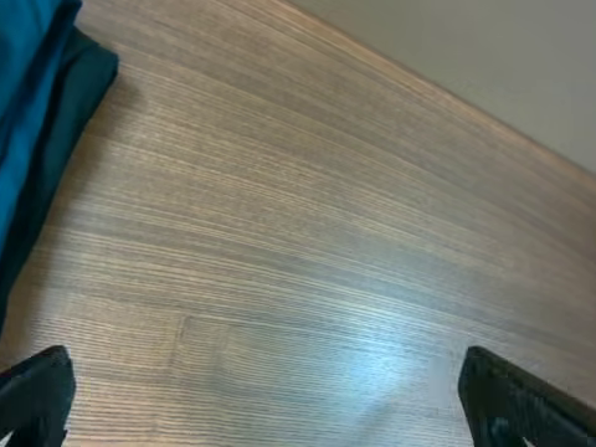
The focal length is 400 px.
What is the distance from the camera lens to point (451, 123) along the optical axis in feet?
1.467

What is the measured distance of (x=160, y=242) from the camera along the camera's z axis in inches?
11.28

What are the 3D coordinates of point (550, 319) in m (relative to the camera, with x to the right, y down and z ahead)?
(0.298, 0.114, 0.494)

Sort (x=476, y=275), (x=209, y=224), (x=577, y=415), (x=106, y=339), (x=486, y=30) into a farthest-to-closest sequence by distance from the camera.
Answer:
(x=476, y=275) > (x=486, y=30) > (x=209, y=224) > (x=106, y=339) > (x=577, y=415)

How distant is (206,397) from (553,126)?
0.471m

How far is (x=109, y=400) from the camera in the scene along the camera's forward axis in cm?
25.9

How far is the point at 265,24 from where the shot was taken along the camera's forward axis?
1.143 feet

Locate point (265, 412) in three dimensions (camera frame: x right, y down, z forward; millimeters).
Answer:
(-26, 147, 310)

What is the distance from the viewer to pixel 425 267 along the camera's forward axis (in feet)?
1.333

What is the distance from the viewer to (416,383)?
0.386m

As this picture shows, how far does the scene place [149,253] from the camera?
0.282m

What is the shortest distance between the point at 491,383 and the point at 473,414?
12 millimetres

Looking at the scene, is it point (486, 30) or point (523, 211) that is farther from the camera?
point (523, 211)

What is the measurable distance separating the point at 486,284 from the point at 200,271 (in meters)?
0.313

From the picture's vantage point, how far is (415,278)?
0.399 meters

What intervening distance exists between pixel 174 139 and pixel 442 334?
313 millimetres

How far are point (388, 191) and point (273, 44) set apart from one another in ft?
0.561

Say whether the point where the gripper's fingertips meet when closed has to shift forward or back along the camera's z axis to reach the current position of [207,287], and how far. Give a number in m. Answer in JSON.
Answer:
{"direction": "forward", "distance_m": 0.205}

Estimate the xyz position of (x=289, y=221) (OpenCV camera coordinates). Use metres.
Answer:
(-0.007, -0.002, 0.339)

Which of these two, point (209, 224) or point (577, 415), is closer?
point (577, 415)

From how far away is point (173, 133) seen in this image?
0.983 feet

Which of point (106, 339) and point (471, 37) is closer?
point (106, 339)

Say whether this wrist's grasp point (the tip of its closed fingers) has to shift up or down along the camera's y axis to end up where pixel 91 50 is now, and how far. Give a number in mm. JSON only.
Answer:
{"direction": "up", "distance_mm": 139}

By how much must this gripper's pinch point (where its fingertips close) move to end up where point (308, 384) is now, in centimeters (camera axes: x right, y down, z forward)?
(1.6, 9.8, 23.6)

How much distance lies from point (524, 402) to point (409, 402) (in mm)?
338

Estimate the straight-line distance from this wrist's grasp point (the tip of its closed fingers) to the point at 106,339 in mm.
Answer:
211

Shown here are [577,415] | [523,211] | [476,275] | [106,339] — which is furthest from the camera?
[523,211]
